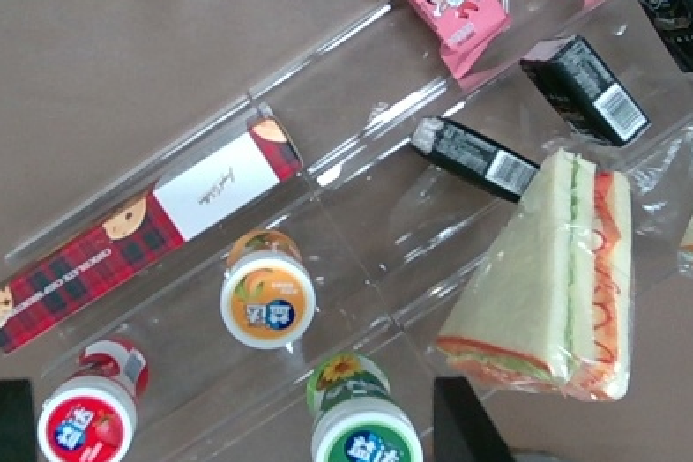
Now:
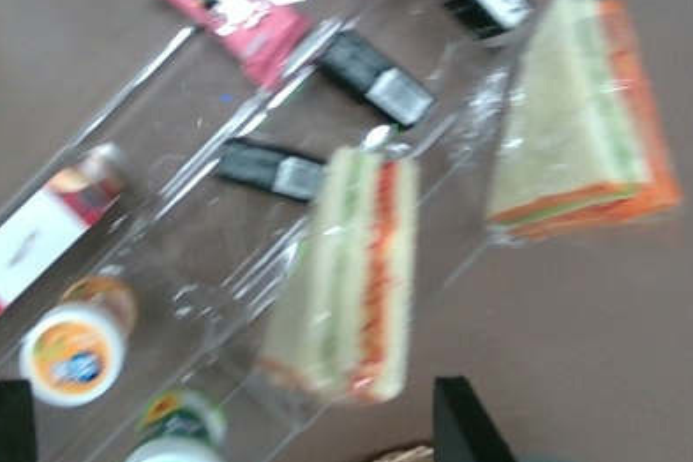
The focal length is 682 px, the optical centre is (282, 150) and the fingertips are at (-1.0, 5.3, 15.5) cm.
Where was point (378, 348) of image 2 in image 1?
[609, 349]
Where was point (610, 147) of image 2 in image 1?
out of view
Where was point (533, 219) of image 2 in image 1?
out of view
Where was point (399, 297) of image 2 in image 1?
[623, 304]
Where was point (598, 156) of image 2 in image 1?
out of view
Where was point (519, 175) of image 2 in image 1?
out of view
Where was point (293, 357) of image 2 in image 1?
[522, 342]
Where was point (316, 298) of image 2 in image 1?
[556, 290]
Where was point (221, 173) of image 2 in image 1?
[433, 153]
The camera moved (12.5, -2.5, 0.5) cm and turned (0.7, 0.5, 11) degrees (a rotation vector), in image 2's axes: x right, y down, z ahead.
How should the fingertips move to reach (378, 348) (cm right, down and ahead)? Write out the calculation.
Match in image 1: (609, 349)
Lens distortion: small
With the camera's turn undone = (609, 349) rotated by (-0.7, -0.5, -11) degrees = (635, 292)
Parallax in x = 635 - 378 = 257 px
Pixels from centre = 635 - 282 = 353 px
Depth = (focal length * move right - pixels from centre * move ahead) / parallax = (682 * 12.5 - 353 * 0.5) / 257 = (8525 - 176.5) / 257 = 8348.5 / 257 = 32.5 cm
Right of the camera = (x - centre x) * depth / focal length = (378 - 282) * 32.5 / 682 = 4.6 cm
Down from the camera = (y - centre y) * depth / focal length = (348 - 150) * 32.5 / 682 = 9.4 cm
Offset = (right, down, depth) - fingertips = (4.6, 9.4, 32.5) - (-1.0, 5.3, 15.5) = (5.6, 4.1, 17.0) cm
Between the fingers? no
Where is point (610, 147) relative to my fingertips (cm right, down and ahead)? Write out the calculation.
Match in image 1: out of view, so can't triangulate
Estimated depth ≈ 31.8 cm
Right of the camera = (x - centre x) * depth / focal length = (610 - 282) * 31.8 / 682 = 15.3 cm
Down from the camera = (y - centre y) * depth / focal length = (147 - 150) * 31.8 / 682 = -0.1 cm
Offset = (right, down, depth) - fingertips = (15.3, -0.1, 31.8) - (-1.0, 5.3, 15.5) = (16.3, -5.4, 16.3) cm
Between the fingers? no
